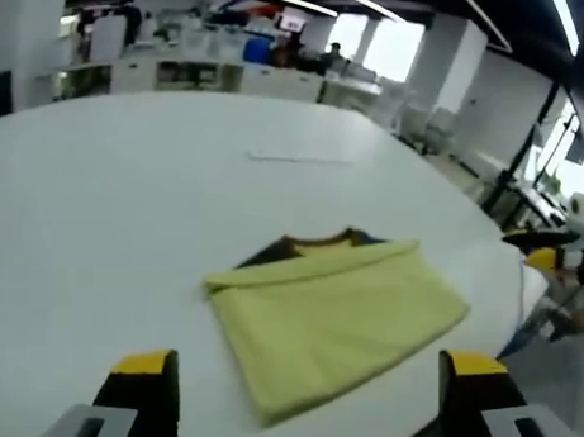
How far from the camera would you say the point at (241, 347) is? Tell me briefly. From the viewpoint of this photo, the point at (241, 347) is 24.8 centimeters away.
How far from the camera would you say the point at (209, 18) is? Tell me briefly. From the viewpoint of this photo, the point at (209, 18) is 576.1 centimeters away.
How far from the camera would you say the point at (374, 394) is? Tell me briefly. From the viewpoint of this photo, the point at (374, 394) is 23.3 centimeters away.
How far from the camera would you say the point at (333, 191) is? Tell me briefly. From the viewpoint of this photo, the point at (333, 191) is 55.6 centimeters away.
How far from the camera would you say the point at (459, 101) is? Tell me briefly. From the viewpoint of this photo, the point at (459, 101) is 368.2 centimeters away.
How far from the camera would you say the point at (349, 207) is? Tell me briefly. From the viewpoint of this photo, the point at (349, 207) is 52.1 centimeters away.
